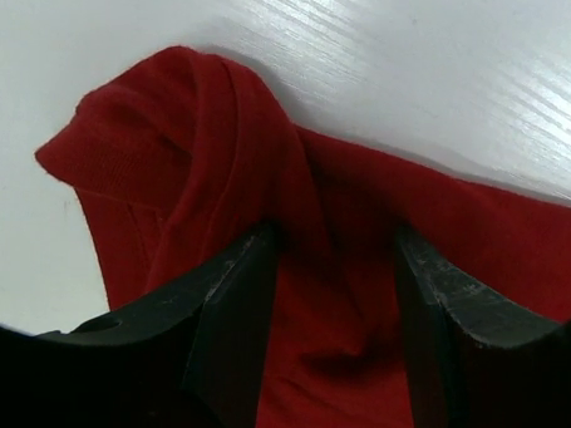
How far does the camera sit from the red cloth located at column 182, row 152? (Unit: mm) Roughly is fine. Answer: 132
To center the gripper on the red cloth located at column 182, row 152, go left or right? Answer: left
